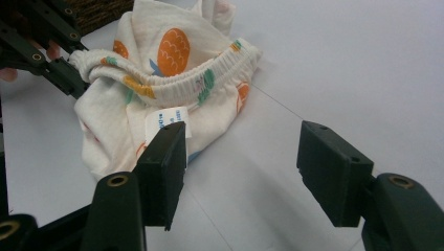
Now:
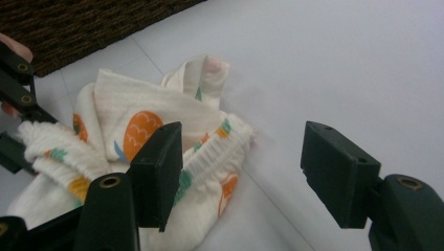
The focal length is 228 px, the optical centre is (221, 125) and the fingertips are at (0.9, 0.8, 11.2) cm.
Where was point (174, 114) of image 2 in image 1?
[196, 32]
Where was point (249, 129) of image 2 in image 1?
[255, 49]
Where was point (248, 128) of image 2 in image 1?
[255, 48]
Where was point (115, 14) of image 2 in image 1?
out of view
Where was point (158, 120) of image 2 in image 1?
[184, 37]
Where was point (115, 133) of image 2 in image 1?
[150, 52]
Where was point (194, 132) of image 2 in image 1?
[212, 50]
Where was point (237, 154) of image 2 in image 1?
[247, 66]
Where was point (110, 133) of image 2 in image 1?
[145, 53]
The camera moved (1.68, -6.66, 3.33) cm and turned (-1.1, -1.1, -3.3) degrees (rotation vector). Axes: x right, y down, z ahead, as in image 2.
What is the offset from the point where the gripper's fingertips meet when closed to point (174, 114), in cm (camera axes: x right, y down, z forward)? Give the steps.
In image 1: (196, 32)
Lens distortion: small
With the camera's turn undone = (196, 32) rotated by (1.1, 1.1, 3.3) degrees = (206, 26)
Parallax in y = 26 − 114 = -88 px
Pixels from centre = 26 − 125 = -99 px
Depth = (focal length × move down − pixels from centre × move ahead) ÷ parallax = (228 × (-6.66) − (-99) × 3.33) ÷ (-88) = (-1518.48 − (-329.67)) ÷ (-88) = -1188.81 ÷ (-88) = 13.5 cm
Right of the camera = (x − centre x) × depth ÷ focal length = (174 − 221) × 13.5 ÷ 228 = -2.8 cm
Down from the camera = (y − centre y) × depth ÷ focal length = (114 − 125) × 13.5 ÷ 228 = -0.7 cm
From the fingertips = (right, down, depth) − fingertips = (-2.8, -0.7, 13.5) − (0.9, 0.8, 11.2) = (-3.7, -1.5, 2.3) cm
Between the fingers? no
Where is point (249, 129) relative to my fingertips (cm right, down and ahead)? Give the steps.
In image 1: (255, 49)
Lens distortion: small
With the camera's turn undone = (255, 49) rotated by (1.1, 1.1, 3.3) degrees = (264, 46)
Parallax in y = 46 − 129 = -83 px
Pixels from centre = 46 − 125 = -79 px
Depth = (focal length × move down − pixels from centre × move ahead) ÷ parallax = (228 × (-6.66) − (-79) × 3.33) ÷ (-83) = (-1518.48 − (-263.07)) ÷ (-83) = -1255.41 ÷ (-83) = 15.1 cm
Right of the camera = (x − centre x) × depth ÷ focal length = (249 − 221) × 15.1 ÷ 228 = 1.9 cm
Down from the camera = (y − centre y) × depth ÷ focal length = (129 − 125) × 15.1 ÷ 228 = 0.3 cm
From the fingertips = (right, down, depth) − fingertips = (1.9, 0.3, 15.1) − (0.9, 0.8, 11.2) = (1.0, -0.5, 3.9) cm
Between the fingers? no
